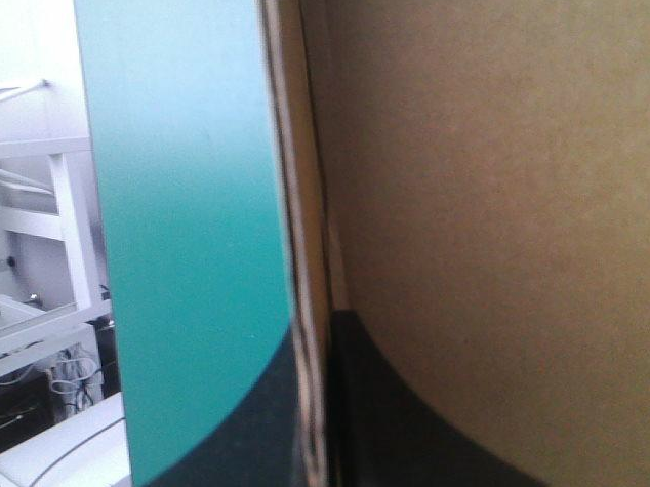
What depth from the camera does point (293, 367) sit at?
3.62 inches

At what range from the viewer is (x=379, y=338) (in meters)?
0.15

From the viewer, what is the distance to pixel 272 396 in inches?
3.28

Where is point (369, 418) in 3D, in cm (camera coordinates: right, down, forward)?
(0.6, 2.5, 7.5)

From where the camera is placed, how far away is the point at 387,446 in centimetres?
6.8

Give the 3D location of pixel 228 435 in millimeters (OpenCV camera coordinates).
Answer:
(-14, 27, 73)

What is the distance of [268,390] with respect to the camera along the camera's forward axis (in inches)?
3.37

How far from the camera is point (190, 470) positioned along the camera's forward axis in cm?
6.4

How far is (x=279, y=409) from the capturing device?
3.12 inches

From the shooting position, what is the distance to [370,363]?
0.09 meters

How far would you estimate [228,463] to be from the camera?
0.07 metres
